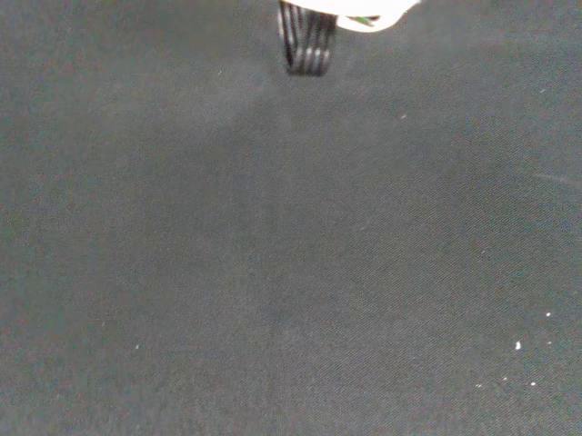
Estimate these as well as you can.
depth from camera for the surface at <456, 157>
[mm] 243 mm
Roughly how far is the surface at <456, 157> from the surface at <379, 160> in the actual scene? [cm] 3.3 cm
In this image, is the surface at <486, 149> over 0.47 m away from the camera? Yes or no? No
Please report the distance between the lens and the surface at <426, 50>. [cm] 25.0 cm
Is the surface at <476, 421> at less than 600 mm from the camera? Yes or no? Yes
